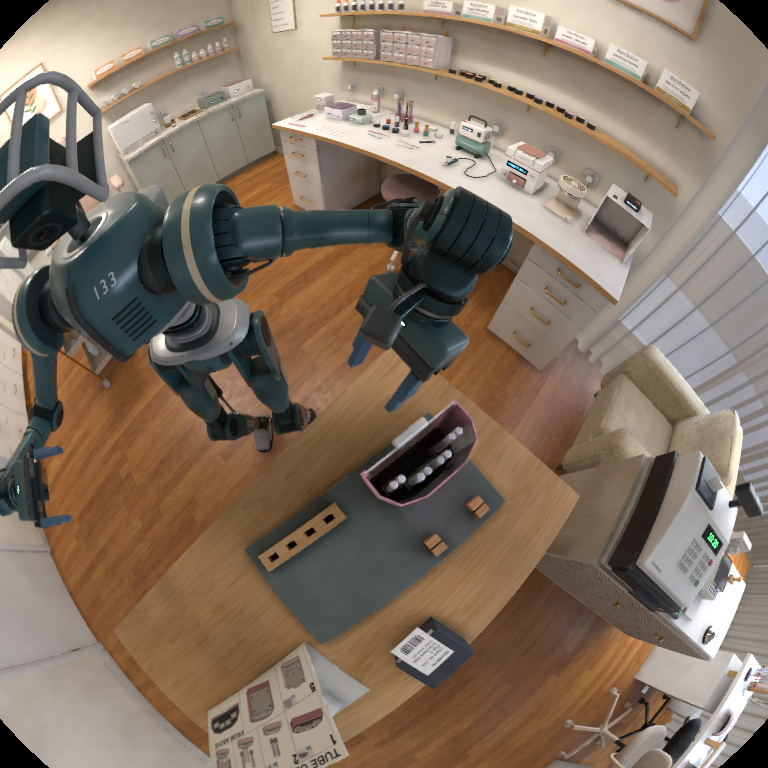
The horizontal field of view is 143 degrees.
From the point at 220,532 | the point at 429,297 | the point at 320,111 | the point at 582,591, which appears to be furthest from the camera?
the point at 320,111

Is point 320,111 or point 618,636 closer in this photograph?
point 618,636

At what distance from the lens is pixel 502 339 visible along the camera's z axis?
173.9 cm

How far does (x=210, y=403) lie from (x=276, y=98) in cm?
313.4

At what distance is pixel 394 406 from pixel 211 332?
0.533m

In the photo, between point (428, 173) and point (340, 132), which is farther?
point (340, 132)

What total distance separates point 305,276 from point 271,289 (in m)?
0.243

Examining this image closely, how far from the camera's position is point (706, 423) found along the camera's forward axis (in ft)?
2.858

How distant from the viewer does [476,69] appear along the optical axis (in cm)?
98.0

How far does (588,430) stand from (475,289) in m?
1.139

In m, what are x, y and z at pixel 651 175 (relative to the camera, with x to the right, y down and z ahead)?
(1.163, -0.906, 0.743)

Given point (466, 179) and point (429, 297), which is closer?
point (429, 297)

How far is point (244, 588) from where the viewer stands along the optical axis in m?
0.529

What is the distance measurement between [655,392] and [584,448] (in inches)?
22.20

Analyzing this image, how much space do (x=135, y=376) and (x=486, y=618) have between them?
228.9 centimetres

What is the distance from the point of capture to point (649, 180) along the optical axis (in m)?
0.848

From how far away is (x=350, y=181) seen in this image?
6.434 feet

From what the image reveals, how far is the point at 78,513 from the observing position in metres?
1.227

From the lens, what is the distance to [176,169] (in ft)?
6.177

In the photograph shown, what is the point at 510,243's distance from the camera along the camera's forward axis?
0.714ft

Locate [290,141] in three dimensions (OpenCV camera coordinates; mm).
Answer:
(-644, -1671, 1586)

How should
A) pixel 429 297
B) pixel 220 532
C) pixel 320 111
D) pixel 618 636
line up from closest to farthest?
pixel 429 297 → pixel 220 532 → pixel 618 636 → pixel 320 111

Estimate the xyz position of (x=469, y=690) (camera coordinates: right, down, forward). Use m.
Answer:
(0.456, 1.635, 1.006)
